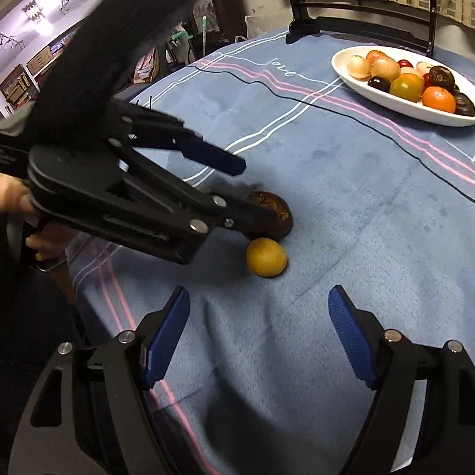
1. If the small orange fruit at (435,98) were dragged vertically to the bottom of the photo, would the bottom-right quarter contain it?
Yes.
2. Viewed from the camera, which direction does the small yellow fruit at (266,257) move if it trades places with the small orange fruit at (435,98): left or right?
Right.
